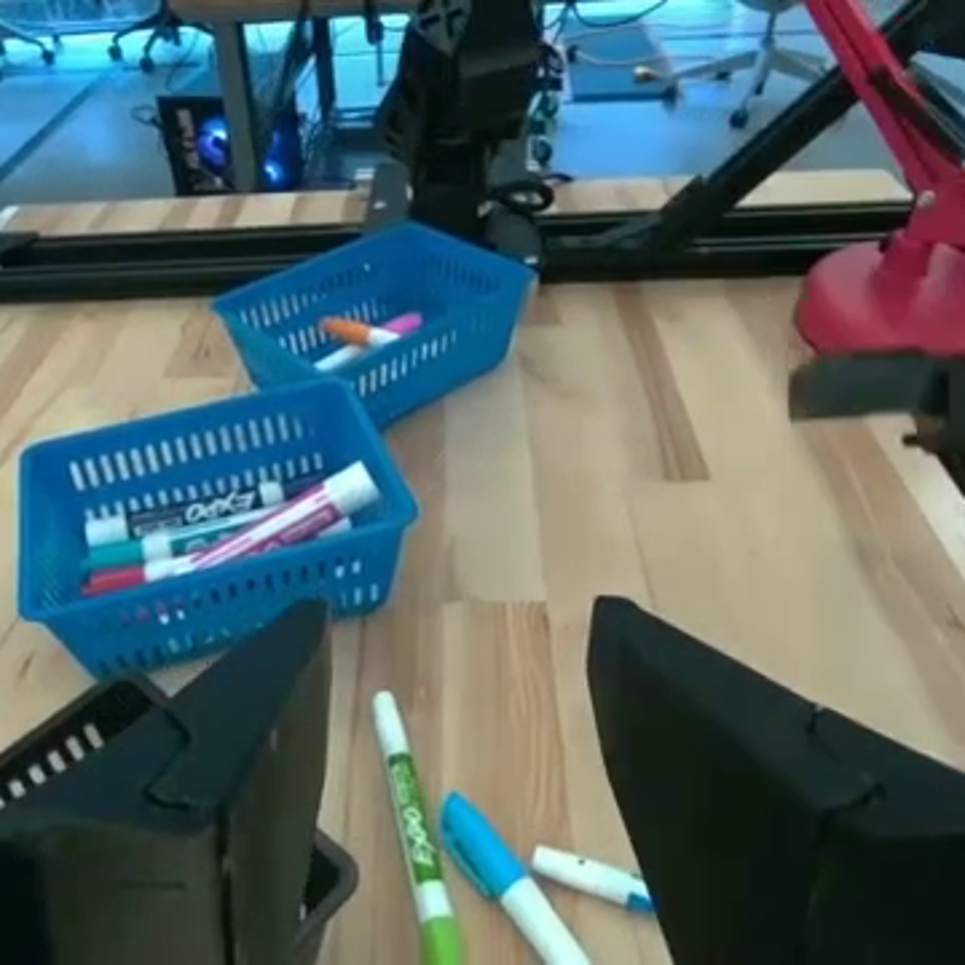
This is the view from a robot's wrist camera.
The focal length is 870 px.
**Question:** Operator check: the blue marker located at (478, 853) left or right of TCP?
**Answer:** right

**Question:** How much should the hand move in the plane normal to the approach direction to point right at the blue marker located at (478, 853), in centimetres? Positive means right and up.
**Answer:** (1.9, -15.0)

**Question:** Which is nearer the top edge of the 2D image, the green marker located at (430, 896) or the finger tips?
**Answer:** the finger tips

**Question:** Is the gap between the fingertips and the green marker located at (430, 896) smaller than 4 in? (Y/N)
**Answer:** N

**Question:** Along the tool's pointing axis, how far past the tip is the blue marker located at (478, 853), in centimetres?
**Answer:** 12.6

